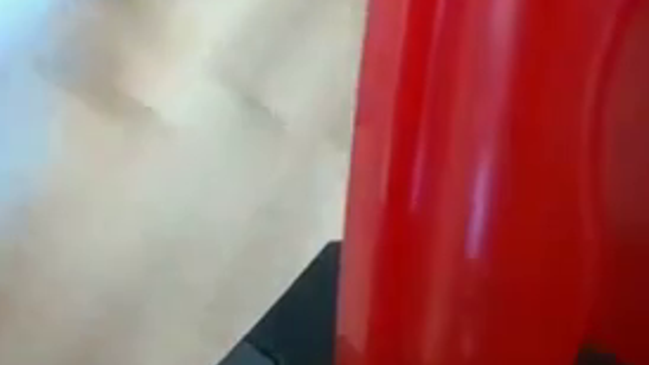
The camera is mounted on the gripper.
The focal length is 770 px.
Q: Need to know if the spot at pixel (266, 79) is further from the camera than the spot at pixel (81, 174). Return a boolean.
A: True
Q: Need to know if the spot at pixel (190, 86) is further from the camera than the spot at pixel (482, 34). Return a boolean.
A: True
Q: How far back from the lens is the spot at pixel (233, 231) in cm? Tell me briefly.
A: It's about 47.4 centimetres away.
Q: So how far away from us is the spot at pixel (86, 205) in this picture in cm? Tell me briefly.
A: 45.5 centimetres, roughly.
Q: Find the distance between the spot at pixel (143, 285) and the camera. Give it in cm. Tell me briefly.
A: About 43.9 centimetres from the camera.
